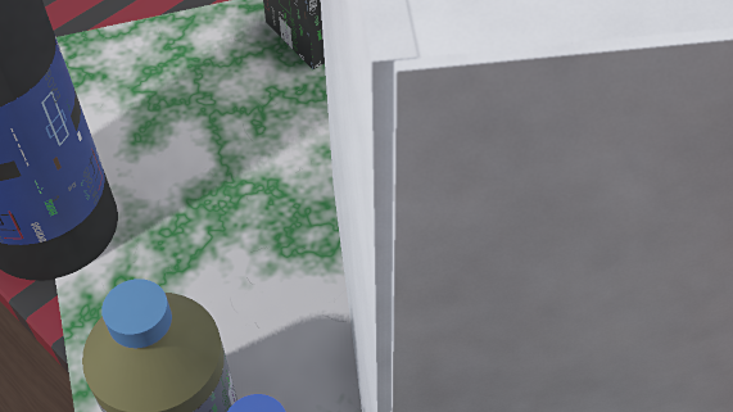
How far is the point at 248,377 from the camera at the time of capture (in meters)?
0.597

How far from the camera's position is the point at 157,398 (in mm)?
478

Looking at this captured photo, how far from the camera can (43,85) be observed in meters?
0.535

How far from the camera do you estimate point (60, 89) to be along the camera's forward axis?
21.81 inches

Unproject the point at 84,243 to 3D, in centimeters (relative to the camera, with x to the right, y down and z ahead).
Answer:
(-17.8, 2.3, 63.2)

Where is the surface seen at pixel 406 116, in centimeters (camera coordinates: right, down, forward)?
(1.0, -2.3, 25.3)

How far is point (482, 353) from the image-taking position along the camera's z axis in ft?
1.181

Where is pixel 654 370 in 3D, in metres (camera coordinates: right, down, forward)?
(0.112, 0.064, 0.388)

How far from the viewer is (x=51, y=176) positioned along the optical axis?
0.576 m

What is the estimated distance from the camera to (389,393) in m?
0.384

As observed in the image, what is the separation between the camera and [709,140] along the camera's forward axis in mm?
276

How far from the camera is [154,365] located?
0.473 m
